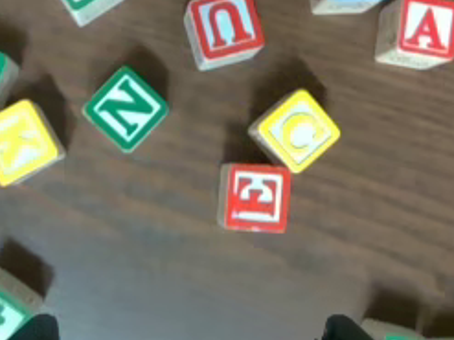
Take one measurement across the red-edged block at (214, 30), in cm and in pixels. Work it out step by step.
Real span ≈ 3.3 cm
Edges: (190, 38), (257, 18)
Span in pixels = sqrt((257 - 190)^2 + (38 - 18)^2) = 70 px
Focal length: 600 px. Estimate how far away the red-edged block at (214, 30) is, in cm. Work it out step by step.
Depth = focal length * real span / span in pixels = 600 * 3.3 / 70 = 28.3 cm
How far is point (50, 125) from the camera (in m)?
0.302
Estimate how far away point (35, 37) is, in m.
0.304
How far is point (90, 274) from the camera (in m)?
0.301
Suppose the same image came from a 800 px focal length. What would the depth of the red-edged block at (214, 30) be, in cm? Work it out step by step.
Depth = focal length * real span / span in pixels = 800 * 3.3 / 70 = 37.7 cm
